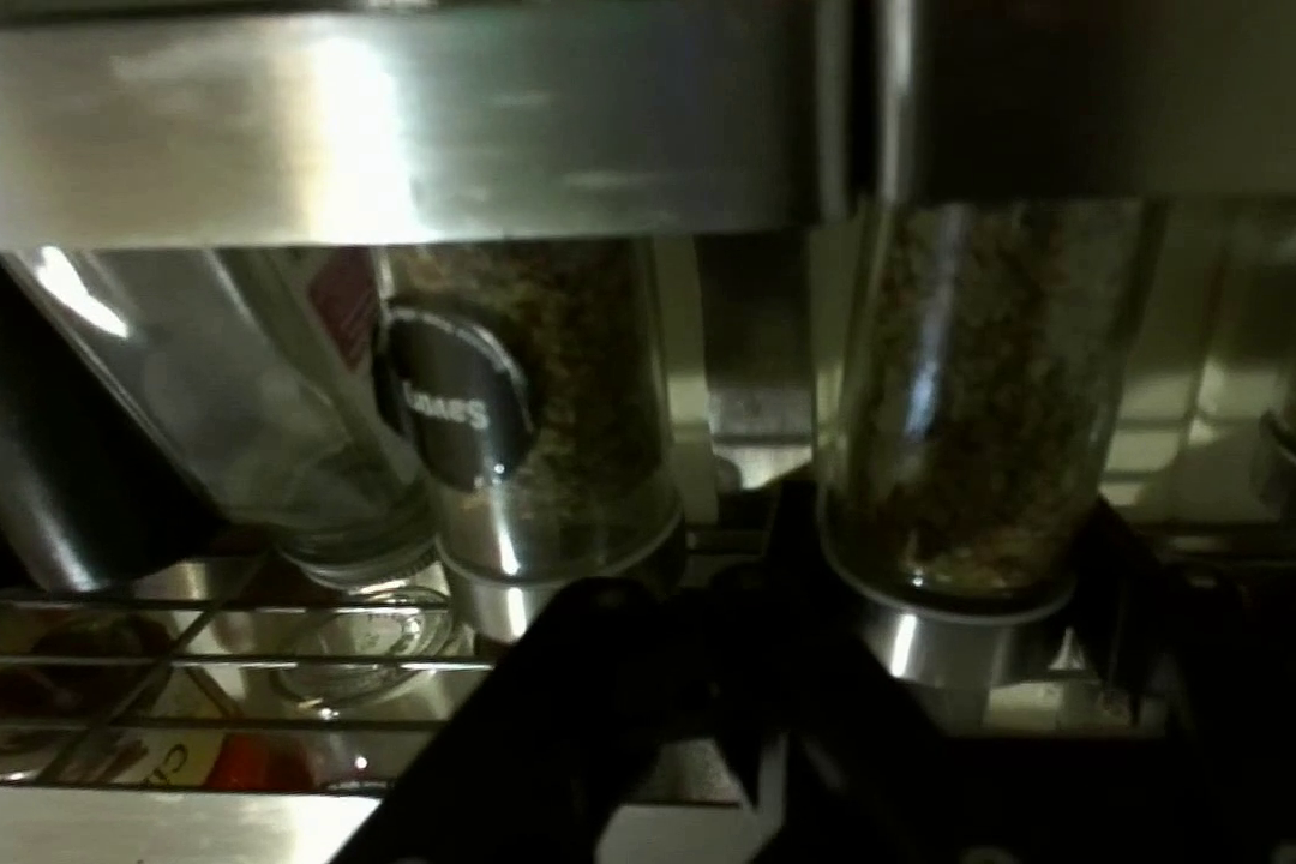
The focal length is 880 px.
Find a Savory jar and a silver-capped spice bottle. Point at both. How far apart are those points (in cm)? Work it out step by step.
Savory jar: at (570, 420), depth: about 13.0 cm
Silver-capped spice bottle: at (979, 420), depth: about 11.9 cm
Offset in the image plane: about 5.8 cm
Depth offset = 13.0 - 11.9 = 1.1 cm
Distance = sqrt(offset in the image plane^2 + depth offset^2) = sqrt(5.8^2 + 1.1^2) = 5.9 cm
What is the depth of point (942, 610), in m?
0.131
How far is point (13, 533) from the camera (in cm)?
16.8
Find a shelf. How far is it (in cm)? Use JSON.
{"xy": [1194, 109], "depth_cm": 9.0}
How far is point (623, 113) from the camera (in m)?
0.094
